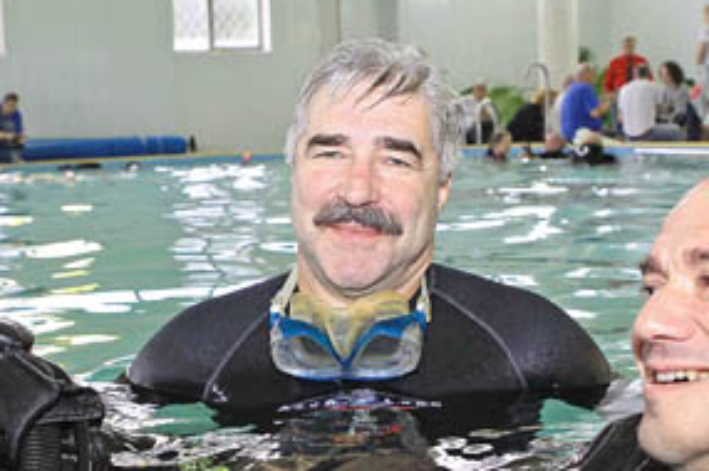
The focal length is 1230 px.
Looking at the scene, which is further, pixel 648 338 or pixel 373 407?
pixel 373 407

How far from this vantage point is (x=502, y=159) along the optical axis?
16.3 meters

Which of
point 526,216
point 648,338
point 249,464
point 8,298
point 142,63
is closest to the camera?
point 648,338

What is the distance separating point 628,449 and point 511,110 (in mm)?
19825

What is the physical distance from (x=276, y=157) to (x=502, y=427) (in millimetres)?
16744

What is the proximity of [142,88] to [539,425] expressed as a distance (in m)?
18.8

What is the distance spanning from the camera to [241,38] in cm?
2219

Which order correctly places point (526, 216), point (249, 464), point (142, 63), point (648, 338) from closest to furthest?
point (648, 338), point (249, 464), point (526, 216), point (142, 63)

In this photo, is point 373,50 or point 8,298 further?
point 8,298

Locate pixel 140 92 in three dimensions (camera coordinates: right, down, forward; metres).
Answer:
(-3.72, -2.46, 21.29)

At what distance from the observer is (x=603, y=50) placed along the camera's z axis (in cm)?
2490

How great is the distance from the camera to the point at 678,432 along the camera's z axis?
1.96 m

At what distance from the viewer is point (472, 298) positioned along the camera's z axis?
11.4 feet

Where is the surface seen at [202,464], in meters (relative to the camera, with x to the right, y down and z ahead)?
(-0.37, 0.55, 2.92)

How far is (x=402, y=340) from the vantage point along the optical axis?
328 cm

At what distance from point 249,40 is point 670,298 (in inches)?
814

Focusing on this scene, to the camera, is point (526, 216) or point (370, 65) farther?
point (526, 216)

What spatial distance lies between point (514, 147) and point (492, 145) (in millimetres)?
1961

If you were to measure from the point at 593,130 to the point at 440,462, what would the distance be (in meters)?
12.9

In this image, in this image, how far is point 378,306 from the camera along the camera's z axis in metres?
3.29

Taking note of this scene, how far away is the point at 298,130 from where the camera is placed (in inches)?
130

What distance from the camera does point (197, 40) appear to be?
21.9m

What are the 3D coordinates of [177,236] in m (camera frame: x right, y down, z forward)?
(-1.31, 0.01, 9.05)
